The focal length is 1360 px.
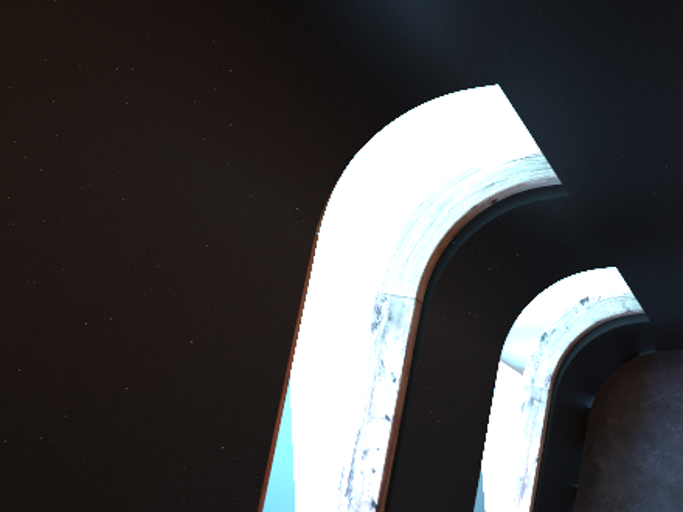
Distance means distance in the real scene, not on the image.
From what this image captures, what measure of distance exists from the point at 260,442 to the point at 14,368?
148cm

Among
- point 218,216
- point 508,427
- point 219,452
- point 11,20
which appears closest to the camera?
point 11,20

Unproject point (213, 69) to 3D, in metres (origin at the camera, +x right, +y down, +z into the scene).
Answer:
(-0.33, -0.49, 3.50)

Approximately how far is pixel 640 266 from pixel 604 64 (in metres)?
3.10

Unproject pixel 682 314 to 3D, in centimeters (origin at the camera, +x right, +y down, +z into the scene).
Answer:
(211, 35, 866)

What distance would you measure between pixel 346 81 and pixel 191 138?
2.31ft

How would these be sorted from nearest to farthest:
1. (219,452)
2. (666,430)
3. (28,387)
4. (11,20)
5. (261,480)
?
(11,20) < (28,387) < (219,452) < (261,480) < (666,430)

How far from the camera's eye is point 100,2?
2.96m

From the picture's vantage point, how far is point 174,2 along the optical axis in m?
3.19

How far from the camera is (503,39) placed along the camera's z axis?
4023 mm

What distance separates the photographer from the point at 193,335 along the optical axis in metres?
3.73

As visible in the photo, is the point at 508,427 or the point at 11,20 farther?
the point at 508,427

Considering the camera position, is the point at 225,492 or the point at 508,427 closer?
the point at 225,492

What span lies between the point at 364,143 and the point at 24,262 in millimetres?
1802

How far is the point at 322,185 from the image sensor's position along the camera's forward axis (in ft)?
14.5

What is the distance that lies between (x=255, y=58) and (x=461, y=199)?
2.31 meters

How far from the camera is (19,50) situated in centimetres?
275

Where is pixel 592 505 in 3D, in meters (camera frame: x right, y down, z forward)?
(1.82, 1.80, 10.26)

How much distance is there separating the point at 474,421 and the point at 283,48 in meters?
3.62

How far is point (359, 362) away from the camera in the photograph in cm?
936

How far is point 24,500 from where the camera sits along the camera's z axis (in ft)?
9.97

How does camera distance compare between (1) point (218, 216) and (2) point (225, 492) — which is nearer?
(1) point (218, 216)

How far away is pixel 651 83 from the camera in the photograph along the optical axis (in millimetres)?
4461
